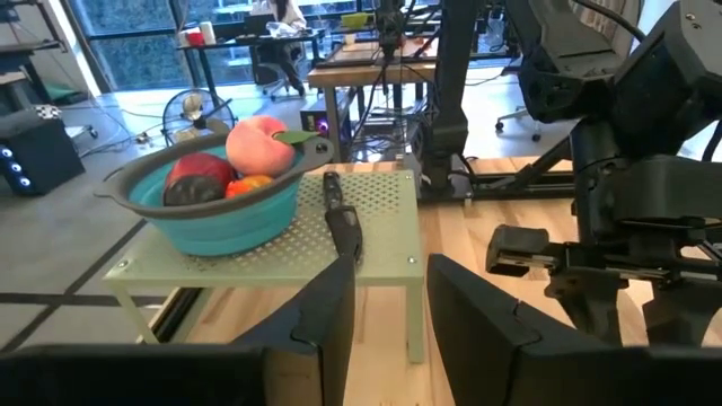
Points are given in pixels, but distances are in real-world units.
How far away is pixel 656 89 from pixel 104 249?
2.590 metres

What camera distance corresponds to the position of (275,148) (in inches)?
15.34

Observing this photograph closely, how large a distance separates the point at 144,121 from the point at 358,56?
299.1 cm

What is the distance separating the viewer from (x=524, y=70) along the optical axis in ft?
1.081

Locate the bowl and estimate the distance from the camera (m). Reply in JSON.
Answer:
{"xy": [231, 229], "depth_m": 0.336}

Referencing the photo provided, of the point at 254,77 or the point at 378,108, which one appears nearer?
the point at 378,108

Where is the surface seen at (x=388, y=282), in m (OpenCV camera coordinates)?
(0.023, 0.069, 0.332)

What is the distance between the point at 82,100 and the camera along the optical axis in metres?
4.228

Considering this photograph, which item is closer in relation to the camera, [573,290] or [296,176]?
[573,290]

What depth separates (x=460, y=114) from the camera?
0.590 meters

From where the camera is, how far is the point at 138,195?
37.4cm

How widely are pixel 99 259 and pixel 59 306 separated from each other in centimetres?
35.3

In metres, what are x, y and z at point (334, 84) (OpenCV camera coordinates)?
(-0.145, -0.617, 1.833)

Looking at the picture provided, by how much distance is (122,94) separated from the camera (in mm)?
4605

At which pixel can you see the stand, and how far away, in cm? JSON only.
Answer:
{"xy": [282, 244], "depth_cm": 38.2}

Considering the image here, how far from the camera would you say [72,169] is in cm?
304.6

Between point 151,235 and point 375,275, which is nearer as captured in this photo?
point 375,275

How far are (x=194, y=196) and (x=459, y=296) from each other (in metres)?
0.302

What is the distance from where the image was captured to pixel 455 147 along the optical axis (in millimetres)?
629
